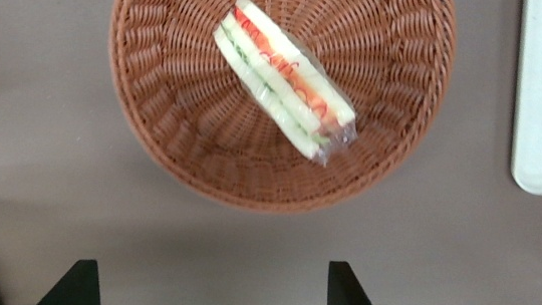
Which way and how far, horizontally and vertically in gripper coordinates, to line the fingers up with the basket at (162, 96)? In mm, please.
68 left / 59 up
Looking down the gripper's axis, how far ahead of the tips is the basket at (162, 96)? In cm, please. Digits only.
23.1
